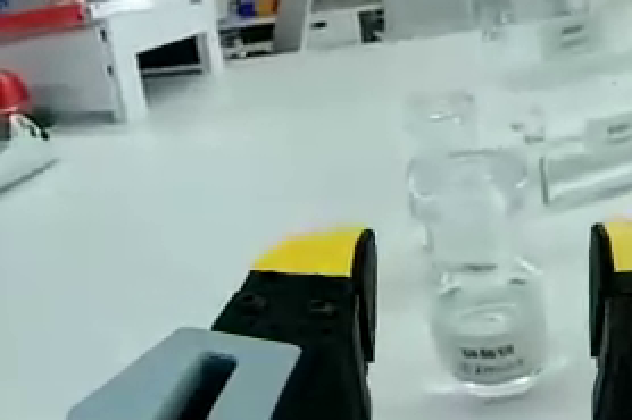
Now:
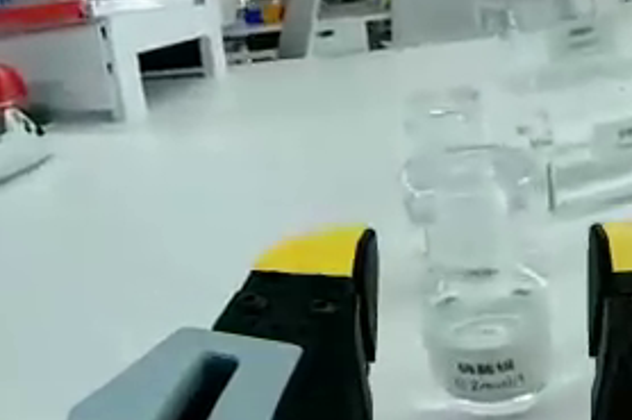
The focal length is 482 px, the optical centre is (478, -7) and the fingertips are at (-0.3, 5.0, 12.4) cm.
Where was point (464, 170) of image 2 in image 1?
[463, 175]
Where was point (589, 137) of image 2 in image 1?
[582, 131]
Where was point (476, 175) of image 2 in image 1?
[474, 180]
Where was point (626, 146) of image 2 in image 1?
[616, 141]
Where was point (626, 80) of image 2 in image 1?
[617, 75]
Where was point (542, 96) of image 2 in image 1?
[535, 94]
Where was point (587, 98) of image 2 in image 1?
[579, 94]
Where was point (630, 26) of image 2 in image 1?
[620, 22]
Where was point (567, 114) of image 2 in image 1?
[559, 109]
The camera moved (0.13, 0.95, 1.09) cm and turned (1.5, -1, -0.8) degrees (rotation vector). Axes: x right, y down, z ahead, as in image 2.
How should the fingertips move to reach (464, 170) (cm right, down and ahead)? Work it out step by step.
Match in image 1: (463, 175)
Lens distortion: small
Without the rotation = (463, 175) rotated by (-1.5, 1, 0.8) degrees = (469, 189)
Shift in y = 189 - 170 = 19 px
Pixels from centre = 189 - (-7) = 196 px
Depth = (focal length × move down - pixels from centre × move ahead) / shift = (482 × 0.95 - 196 × 1.09) / 19 = (457.9 - 213.64) / 19 = 244.26 / 19 = 12.9 cm
Right of the camera ≈ -0.4 cm
Down from the camera ≈ 4.9 cm
From the fingertips = (right, down, depth) - fingertips = (-0.4, 4.9, 12.9) - (-0.3, 5.0, 12.4) = (-0.1, -0.1, 0.5) cm
Would closing now pinch that exact spot? yes
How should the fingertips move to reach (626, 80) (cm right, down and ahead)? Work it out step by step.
Match in image 1: (617, 75)
Lens distortion: small
Without the rotation = (617, 75) rotated by (-1.5, 1, 0.8) degrees = (626, 91)
Shift in y = 91 - 80 = 11 px
Pixels from centre = 91 - (-7) = 98 px
Depth = (focal length × move down - pixels from centre × move ahead) / shift = (482 × 0.95 - 98 × 1.09) / 11 = (457.9 - 106.82) / 11 = 351.08 / 11 = 31.9 cm
Right of the camera ≈ 10.2 cm
Down from the camera ≈ 6.0 cm
From the fingertips = (right, down, depth) - fingertips = (10.2, 6.0, 31.9) - (-0.3, 5.0, 12.4) = (10.5, 1.0, 19.5) cm
Would closing now pinch that exact spot? no
